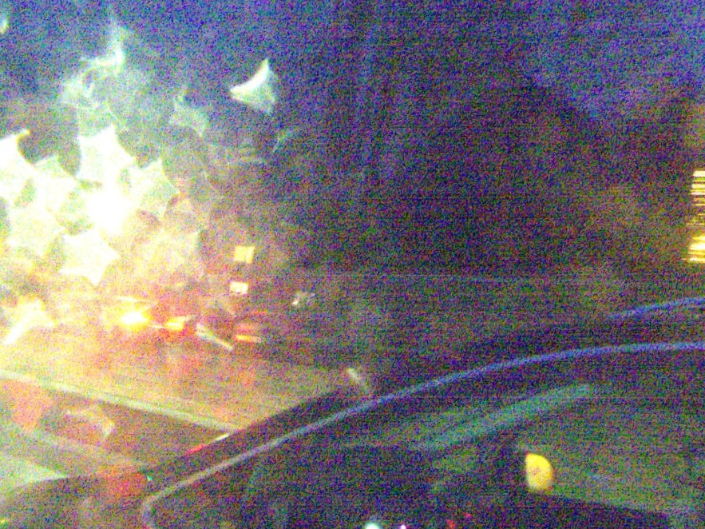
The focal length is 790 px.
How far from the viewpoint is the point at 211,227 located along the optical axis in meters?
63.3

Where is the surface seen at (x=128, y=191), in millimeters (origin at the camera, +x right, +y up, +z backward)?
(-12919, 3983, -45363)

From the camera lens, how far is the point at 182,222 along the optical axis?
210ft

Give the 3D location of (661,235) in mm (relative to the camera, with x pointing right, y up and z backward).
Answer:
(5747, 503, -15061)

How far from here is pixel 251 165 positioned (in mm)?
31551

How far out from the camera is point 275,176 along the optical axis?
33594 millimetres

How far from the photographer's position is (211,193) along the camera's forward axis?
6349 cm

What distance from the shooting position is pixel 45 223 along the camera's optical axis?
5516 centimetres

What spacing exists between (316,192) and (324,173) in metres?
3.03

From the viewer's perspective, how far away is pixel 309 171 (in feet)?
90.2

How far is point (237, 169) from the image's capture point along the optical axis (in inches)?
1305

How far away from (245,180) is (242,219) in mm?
32085

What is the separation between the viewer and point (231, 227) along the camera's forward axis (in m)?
62.9

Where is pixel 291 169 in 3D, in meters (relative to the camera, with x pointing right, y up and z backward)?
(-2.63, 3.75, -33.42)

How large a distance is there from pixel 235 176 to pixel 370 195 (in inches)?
270

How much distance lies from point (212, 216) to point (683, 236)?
171 feet
